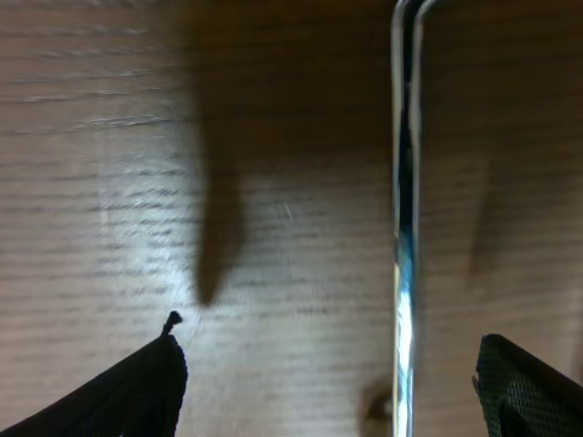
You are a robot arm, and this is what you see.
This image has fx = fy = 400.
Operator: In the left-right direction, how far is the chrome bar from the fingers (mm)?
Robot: right by 17 mm
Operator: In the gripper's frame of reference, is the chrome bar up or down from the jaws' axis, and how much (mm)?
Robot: up by 68 mm
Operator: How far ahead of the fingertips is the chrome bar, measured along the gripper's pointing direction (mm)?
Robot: approx. 18 mm
